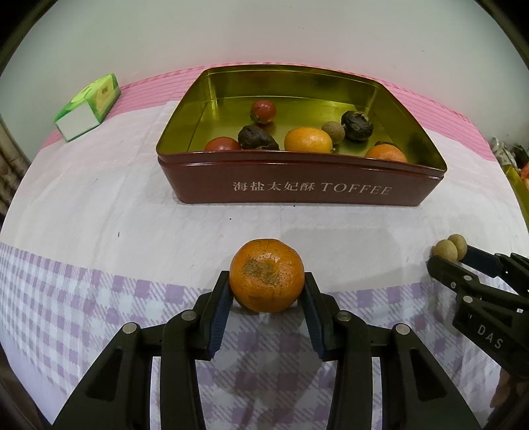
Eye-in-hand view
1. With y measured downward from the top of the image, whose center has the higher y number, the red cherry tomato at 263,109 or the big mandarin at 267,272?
the big mandarin
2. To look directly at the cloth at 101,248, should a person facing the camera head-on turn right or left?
right
